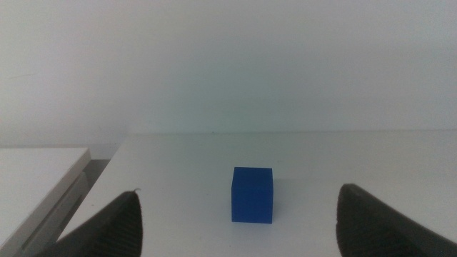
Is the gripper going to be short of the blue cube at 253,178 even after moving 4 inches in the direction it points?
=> yep
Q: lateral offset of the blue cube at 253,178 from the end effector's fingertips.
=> 1.1 inches right to line up with the blue cube at 253,178.
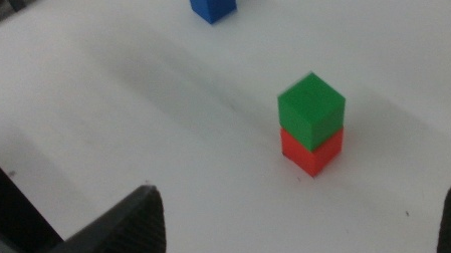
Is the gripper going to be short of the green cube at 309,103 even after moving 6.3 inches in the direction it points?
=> yep
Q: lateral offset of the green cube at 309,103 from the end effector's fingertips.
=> 1.0 inches right to line up with the green cube at 309,103.
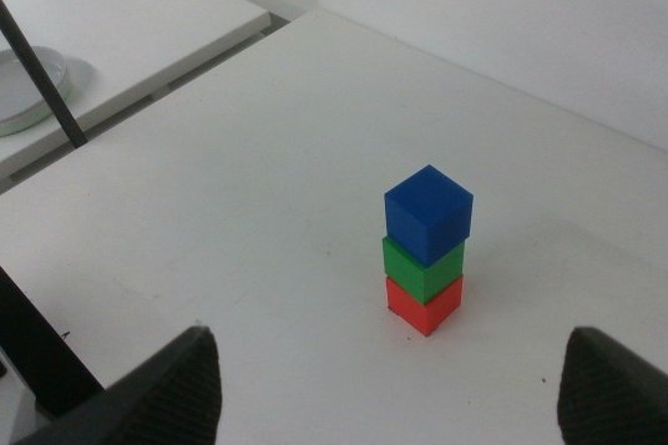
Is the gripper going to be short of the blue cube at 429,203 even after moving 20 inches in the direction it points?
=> nope
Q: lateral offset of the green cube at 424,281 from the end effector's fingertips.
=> 1.8 inches right to line up with the green cube at 424,281.
